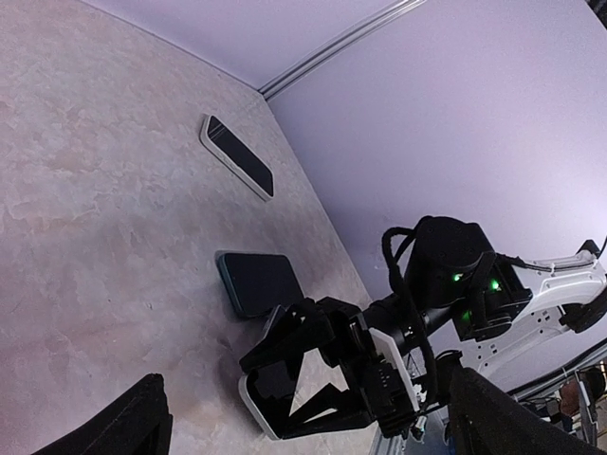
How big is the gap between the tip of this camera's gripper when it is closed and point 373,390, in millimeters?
124

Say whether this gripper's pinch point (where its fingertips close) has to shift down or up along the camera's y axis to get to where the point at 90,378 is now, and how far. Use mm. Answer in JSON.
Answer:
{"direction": "down", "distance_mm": 42}

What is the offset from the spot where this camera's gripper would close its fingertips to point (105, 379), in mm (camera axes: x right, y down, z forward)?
(-127, 45, 77)

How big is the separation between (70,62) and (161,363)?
1.008 feet

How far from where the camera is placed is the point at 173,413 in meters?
0.199

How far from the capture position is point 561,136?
1.979 ft

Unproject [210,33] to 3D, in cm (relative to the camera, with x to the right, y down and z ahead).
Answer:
(-18.1, -37.3, 55.2)

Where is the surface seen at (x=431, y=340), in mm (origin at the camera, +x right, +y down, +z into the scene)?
(314, 281, 762)

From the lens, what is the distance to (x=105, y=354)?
0.593 ft

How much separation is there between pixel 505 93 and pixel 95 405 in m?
0.883

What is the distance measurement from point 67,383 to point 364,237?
0.716 metres

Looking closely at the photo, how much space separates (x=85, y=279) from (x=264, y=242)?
266mm

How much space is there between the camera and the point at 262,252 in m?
0.425

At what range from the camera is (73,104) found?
0.245m

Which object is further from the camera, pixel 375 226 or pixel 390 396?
pixel 375 226

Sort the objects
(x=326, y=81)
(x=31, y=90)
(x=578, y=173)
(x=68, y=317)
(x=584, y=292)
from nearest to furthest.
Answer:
(x=68, y=317) → (x=31, y=90) → (x=584, y=292) → (x=578, y=173) → (x=326, y=81)

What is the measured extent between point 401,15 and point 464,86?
0.824 ft

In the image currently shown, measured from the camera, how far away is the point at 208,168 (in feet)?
1.340

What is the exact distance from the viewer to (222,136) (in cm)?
45.9

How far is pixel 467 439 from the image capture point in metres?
0.078

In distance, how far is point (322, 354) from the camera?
0.295 metres

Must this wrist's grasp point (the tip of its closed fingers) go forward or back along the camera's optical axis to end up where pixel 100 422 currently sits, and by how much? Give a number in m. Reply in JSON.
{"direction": "back", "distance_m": 0.033}

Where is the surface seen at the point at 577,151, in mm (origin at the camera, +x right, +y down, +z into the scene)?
(640, -180, 590)

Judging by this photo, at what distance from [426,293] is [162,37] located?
0.580 meters

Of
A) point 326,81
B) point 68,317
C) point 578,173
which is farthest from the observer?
point 326,81

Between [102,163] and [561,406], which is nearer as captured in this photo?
[102,163]

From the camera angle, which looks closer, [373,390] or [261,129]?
[373,390]
